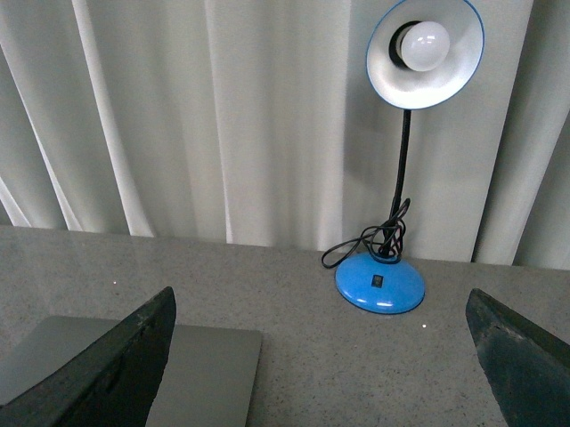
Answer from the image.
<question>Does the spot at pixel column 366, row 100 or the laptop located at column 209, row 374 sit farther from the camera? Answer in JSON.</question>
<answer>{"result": "spot at pixel column 366, row 100"}</answer>
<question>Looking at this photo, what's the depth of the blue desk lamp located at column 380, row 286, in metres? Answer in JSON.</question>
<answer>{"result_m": 0.515}</answer>
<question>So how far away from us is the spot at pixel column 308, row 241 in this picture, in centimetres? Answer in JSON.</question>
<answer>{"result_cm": 66.1}</answer>
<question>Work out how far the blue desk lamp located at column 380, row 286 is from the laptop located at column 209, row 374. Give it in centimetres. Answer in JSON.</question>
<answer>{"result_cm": 26.4}</answer>
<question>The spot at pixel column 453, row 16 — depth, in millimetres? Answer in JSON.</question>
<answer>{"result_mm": 345}</answer>
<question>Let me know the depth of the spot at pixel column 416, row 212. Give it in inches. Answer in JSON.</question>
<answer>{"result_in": 22.9}</answer>
